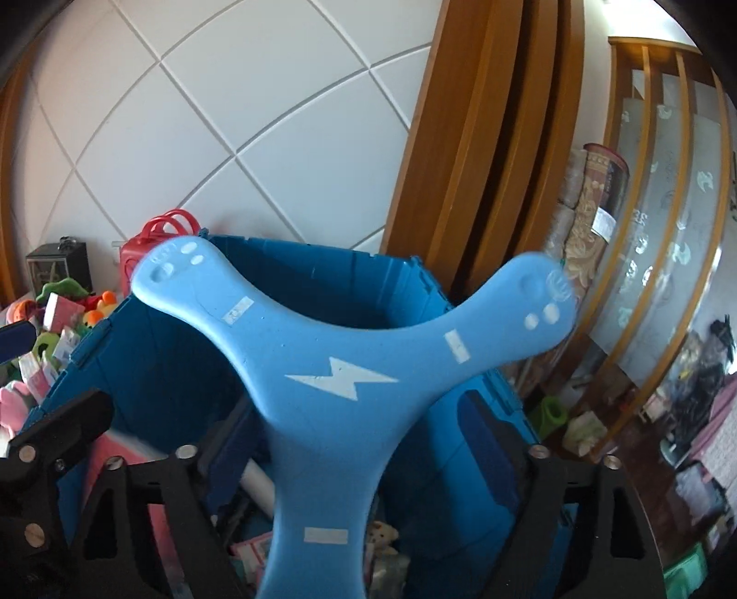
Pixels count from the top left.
pixel (x=340, y=315) depth from viewpoint (centimeters) = 54.4
nearer item, pixel (x=193, y=156) vs pixel (x=561, y=398) = pixel (x=193, y=156)
range to pixel (x=538, y=415) (centimeters) = 94.9
Distance (pixel (x=458, y=120), pixel (x=340, y=315)) (centimeters) = 55.1
